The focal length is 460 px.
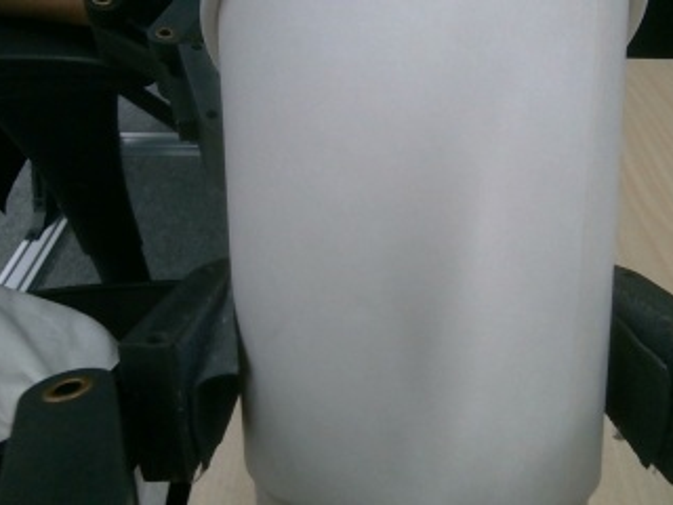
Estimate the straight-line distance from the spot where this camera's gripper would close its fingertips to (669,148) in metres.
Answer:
0.325

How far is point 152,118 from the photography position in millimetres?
1286

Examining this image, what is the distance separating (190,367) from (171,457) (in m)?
0.013

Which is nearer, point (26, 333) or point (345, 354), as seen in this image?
point (345, 354)

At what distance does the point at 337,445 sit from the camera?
0.067 meters

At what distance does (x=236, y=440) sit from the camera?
0.677 feet

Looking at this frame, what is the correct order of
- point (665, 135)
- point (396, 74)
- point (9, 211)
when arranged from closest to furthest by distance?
1. point (396, 74)
2. point (665, 135)
3. point (9, 211)

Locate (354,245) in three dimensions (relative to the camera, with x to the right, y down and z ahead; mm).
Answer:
(2, -1, 61)

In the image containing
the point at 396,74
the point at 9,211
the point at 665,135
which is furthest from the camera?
the point at 9,211

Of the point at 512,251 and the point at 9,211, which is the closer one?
the point at 512,251

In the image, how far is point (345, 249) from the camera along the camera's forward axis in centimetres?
6.2

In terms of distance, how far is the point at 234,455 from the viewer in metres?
0.203

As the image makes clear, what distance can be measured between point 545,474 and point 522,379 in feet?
0.054

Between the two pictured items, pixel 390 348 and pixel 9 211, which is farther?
pixel 9 211

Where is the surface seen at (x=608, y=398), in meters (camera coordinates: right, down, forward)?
(0.048, 0.026, 0.077)

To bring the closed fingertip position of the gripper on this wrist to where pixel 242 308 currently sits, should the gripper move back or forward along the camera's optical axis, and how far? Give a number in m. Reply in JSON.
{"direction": "back", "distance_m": 0.036}

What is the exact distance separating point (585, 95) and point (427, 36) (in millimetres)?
24

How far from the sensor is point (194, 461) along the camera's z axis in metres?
0.068

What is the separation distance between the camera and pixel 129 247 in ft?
1.597

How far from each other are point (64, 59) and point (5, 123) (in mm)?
94

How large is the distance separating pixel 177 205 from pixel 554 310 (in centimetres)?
113.4

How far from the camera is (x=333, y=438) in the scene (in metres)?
0.067

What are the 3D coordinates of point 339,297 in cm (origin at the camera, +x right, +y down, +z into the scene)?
(0.1, 0.6, 6.3)

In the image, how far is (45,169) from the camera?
398 millimetres

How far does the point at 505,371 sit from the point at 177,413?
46mm

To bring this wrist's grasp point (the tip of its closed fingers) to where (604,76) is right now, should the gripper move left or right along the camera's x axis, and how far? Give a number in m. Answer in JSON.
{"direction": "right", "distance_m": 0.021}

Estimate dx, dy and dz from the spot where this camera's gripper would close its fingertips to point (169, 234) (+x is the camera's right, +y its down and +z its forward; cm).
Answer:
(-39.2, -4.7, 94.8)
